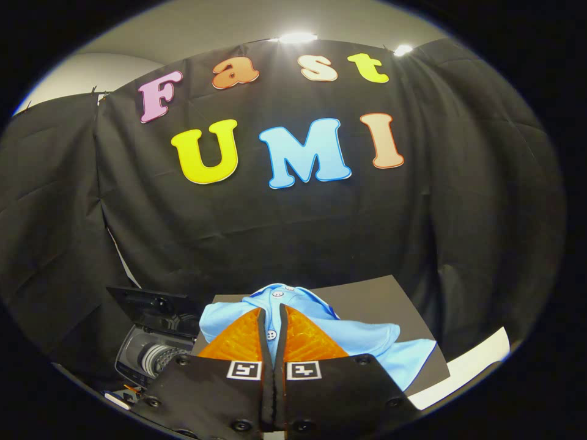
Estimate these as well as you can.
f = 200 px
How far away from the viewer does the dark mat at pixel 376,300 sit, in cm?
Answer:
approx. 32.9cm
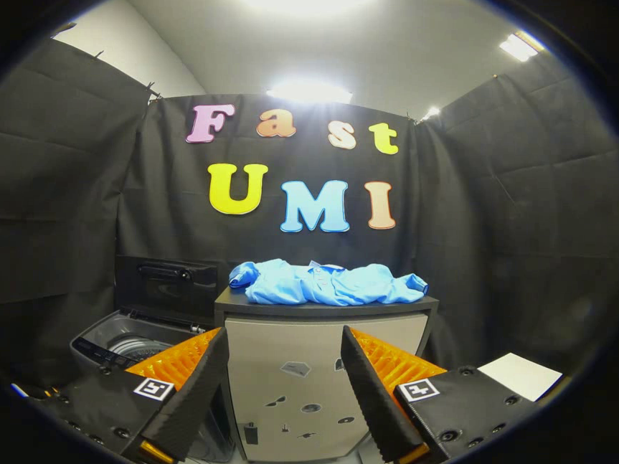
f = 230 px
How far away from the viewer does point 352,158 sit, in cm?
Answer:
approx. 128.3cm
